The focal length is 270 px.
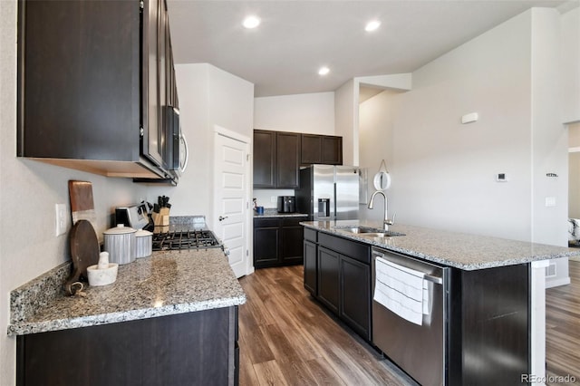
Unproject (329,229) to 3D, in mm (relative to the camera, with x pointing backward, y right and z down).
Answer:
(-2729, 395, 368)

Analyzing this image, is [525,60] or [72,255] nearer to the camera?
[72,255]

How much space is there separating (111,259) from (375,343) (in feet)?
6.18

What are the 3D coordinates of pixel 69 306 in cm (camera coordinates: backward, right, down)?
(-87, -70, 36)

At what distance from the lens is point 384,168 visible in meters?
5.41

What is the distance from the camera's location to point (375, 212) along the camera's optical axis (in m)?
5.59

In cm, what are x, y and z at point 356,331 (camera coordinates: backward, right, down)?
(-233, 57, 118)

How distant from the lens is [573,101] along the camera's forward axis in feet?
11.1

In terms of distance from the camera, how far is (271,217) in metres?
4.61

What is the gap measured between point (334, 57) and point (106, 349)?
13.5 feet

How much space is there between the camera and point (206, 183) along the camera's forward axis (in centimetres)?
360

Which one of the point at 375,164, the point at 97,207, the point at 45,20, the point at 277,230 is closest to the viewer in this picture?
the point at 45,20

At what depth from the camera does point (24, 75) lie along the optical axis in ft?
2.61

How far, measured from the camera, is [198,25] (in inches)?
113

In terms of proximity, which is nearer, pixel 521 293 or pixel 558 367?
pixel 521 293

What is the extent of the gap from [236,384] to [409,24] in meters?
3.90

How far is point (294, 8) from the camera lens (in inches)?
108

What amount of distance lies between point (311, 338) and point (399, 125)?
4.22 m

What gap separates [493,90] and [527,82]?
0.37m

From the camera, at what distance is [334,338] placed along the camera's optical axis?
2.35 meters

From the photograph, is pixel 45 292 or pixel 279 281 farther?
pixel 279 281

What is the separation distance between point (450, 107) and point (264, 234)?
11.6 ft

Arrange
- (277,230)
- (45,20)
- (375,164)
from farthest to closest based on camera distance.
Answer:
(375,164), (277,230), (45,20)
